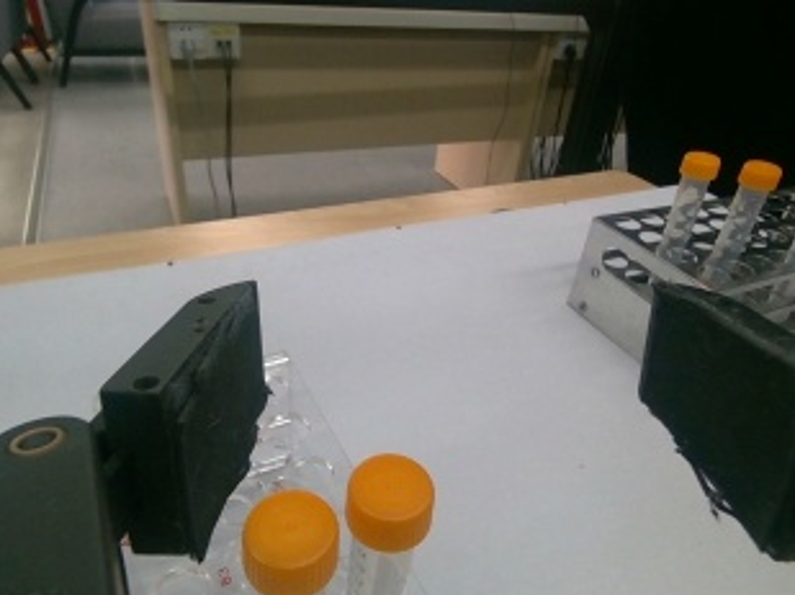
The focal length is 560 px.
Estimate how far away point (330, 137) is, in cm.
164.4
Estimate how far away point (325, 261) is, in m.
0.453
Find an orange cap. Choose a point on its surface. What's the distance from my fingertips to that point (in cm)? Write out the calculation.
Where the fingertips would meet: at (445, 318), depth ≈ 11.2 cm
Orange cap: at (292, 526), depth ≈ 12.1 cm
Forward = object depth − fingertip depth = 12.1 − 11.2 = 0.9 cm
Right of the fingertips ≈ -3.2 cm
Down from the fingertips ≈ 4.5 cm
Total distance = √(forward² + right² + down²) = √(0.9² + (-3.2)² + 4.5²) = 5.6 cm
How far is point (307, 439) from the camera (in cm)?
20.9
